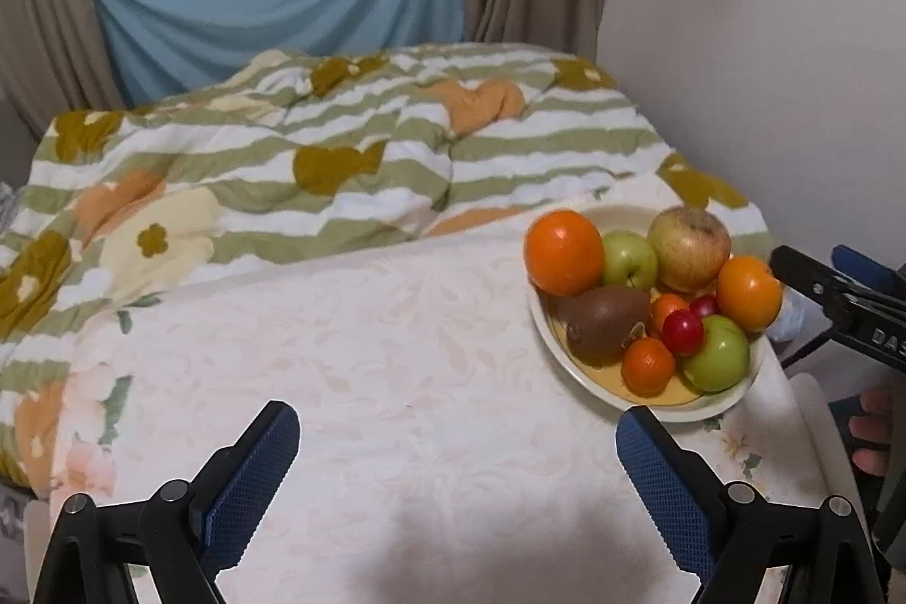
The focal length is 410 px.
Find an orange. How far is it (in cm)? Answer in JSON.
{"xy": [562, 243], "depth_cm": 24.8}
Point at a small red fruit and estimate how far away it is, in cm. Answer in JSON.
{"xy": [683, 329], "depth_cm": 23.3}
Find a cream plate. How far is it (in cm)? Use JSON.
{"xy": [610, 216], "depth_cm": 33.3}
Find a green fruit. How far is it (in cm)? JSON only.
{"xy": [723, 362], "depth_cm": 22.6}
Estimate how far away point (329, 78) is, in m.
0.93
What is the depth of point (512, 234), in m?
0.36
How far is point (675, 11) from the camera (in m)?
0.73
